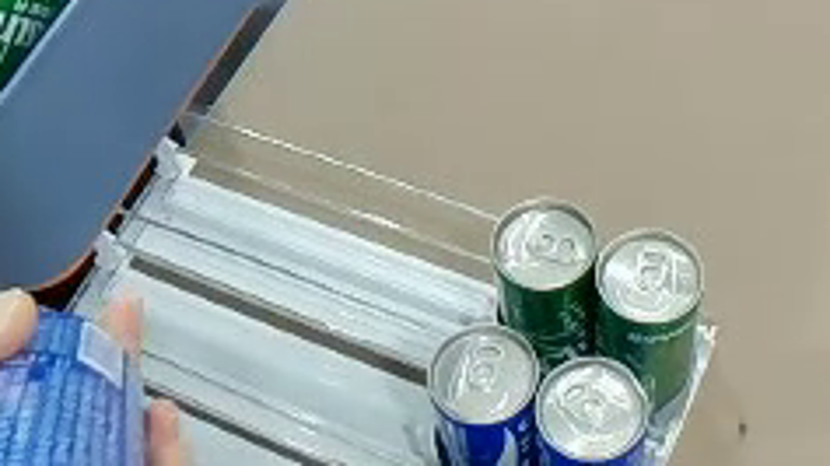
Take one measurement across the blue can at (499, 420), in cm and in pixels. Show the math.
Actual size ≈ 4.3 cm
Opposite edges: (439, 420), (534, 420)
Size in pixels = 534 − 439 = 95 px
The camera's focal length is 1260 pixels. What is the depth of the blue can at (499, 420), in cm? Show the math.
Distance = focal length × actual size ÷ size in pixels = 1260 × 4.3 ÷ 95 = 57.0 cm
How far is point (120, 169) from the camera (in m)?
0.50
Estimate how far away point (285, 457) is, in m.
0.71
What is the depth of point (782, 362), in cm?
72.5
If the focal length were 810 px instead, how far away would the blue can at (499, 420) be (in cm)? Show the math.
Distance = focal length × actual size ÷ size in pixels = 810 × 4.3 ÷ 95 = 36.7 cm
